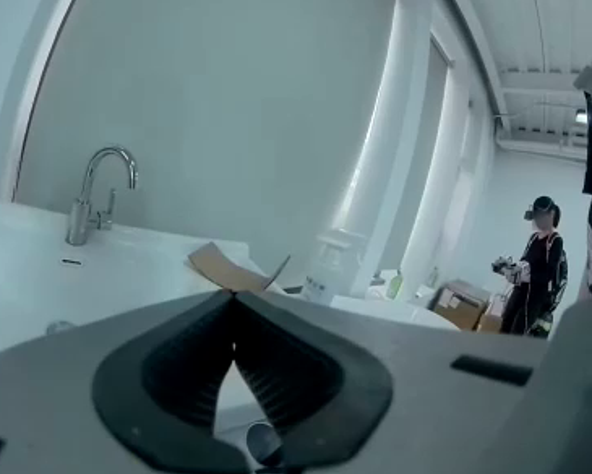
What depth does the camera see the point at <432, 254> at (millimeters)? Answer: 2158 millimeters
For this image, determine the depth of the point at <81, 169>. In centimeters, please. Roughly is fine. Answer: 55 centimeters
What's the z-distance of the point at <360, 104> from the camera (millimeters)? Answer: 1277 millimeters
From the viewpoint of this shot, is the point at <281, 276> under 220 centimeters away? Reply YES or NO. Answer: YES
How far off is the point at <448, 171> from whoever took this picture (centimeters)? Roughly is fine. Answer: 208 centimeters
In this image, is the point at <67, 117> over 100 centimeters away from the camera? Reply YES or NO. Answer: NO
